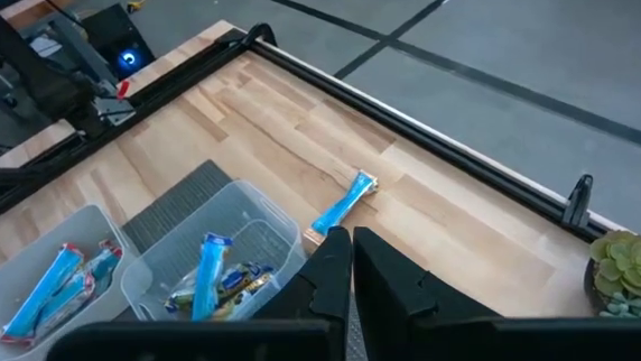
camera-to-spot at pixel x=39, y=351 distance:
0.43 m
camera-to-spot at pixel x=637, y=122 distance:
1.51 m
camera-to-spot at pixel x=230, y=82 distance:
0.78 m
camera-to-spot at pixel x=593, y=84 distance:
1.69 m
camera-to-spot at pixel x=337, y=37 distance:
2.35 m
